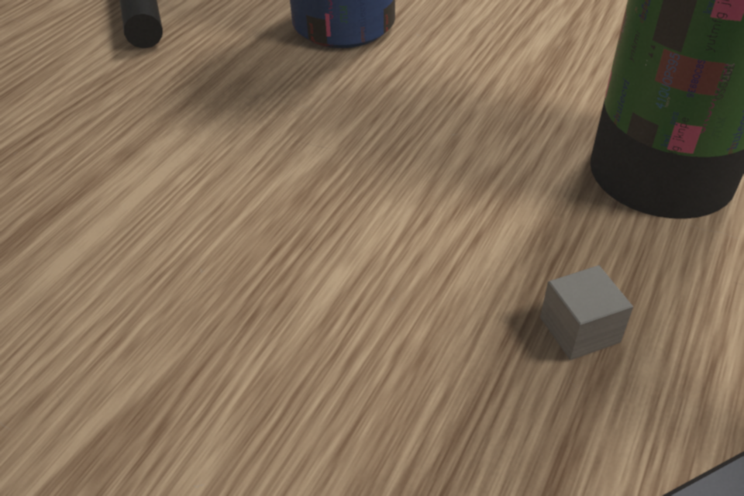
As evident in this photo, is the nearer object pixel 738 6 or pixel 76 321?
pixel 738 6

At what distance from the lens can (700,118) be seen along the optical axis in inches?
13.19

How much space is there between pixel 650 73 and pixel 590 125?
0.324ft

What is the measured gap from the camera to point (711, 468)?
0.27 meters

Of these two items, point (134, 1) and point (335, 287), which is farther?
point (134, 1)

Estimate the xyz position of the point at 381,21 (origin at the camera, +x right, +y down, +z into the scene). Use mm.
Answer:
(6, -148, 490)

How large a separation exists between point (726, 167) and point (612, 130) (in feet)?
0.18

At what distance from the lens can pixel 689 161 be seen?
1.156ft

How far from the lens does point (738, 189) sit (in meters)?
0.39

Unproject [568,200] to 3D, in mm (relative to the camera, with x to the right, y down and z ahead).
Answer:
(102, -25, 390)

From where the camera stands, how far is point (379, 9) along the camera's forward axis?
48.3 centimetres

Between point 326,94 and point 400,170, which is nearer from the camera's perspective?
point 400,170

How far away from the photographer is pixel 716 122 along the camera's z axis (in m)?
0.34

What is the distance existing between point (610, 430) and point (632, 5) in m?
0.19

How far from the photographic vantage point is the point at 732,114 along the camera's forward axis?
333 mm

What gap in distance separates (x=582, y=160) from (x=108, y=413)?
0.27m

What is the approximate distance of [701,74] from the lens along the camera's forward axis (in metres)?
0.32
